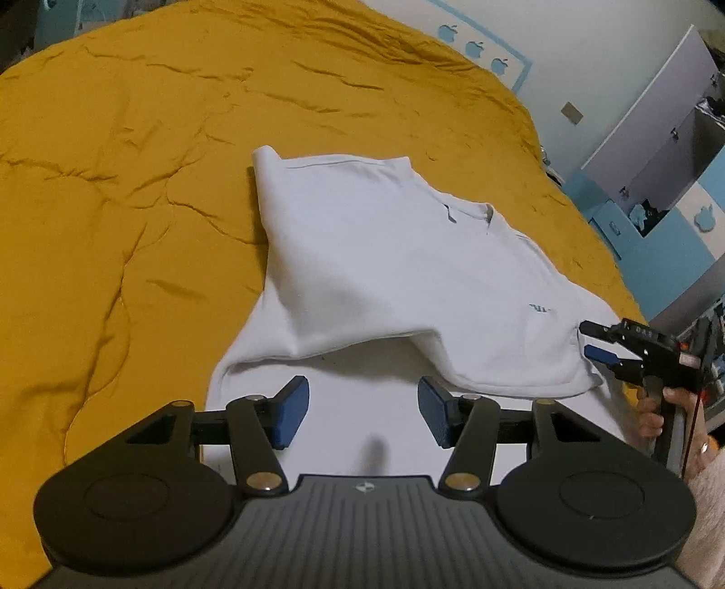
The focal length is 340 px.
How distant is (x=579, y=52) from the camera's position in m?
1.267

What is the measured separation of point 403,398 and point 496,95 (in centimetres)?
164.7

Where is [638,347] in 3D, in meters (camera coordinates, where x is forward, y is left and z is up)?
(0.299, -0.320, -0.050)

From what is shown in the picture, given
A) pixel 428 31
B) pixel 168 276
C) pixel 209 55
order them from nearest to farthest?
pixel 168 276, pixel 209 55, pixel 428 31

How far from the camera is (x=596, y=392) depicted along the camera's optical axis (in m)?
0.357

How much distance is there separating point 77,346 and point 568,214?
1134mm

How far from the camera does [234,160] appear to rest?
1.020 ft

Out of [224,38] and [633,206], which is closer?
[224,38]

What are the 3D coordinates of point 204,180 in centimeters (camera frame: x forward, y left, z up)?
(27.2, 14.9, 11.5)

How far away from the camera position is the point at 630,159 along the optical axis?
4.667 ft

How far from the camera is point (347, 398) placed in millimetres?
212

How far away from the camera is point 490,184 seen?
2.218ft

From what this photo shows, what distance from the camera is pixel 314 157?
0.357 m

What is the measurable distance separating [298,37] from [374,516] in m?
1.364

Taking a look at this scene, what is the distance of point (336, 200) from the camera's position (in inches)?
13.20

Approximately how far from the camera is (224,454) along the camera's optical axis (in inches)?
5.93

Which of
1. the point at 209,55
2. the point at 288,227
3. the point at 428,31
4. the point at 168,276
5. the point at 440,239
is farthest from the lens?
the point at 428,31

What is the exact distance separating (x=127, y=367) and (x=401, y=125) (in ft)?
2.340

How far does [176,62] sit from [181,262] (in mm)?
519

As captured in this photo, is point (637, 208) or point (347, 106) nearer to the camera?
point (347, 106)

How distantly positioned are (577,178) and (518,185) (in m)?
1.588

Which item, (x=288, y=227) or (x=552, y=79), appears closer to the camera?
(x=288, y=227)

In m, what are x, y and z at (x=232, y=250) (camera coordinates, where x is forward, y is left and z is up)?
(0.242, 0.102, 0.042)
